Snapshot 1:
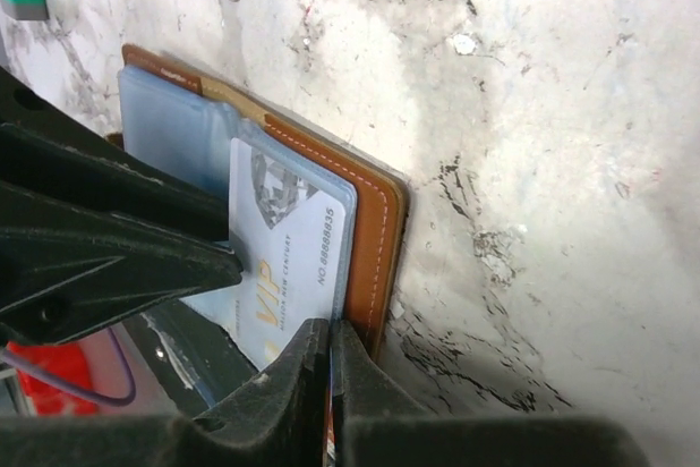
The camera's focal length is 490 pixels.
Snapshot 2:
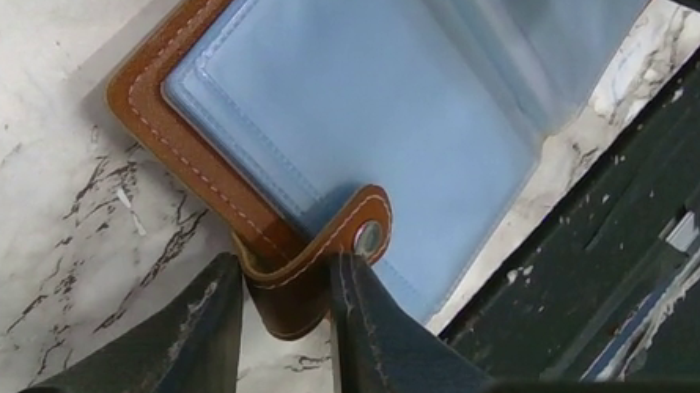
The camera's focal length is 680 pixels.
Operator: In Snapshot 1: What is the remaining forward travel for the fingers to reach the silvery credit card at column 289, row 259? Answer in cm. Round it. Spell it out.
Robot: two centimetres
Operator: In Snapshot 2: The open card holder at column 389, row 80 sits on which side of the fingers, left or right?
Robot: right
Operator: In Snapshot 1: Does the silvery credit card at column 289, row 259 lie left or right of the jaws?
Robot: left
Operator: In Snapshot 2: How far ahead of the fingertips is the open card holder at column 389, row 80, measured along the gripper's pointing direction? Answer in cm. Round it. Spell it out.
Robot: four centimetres
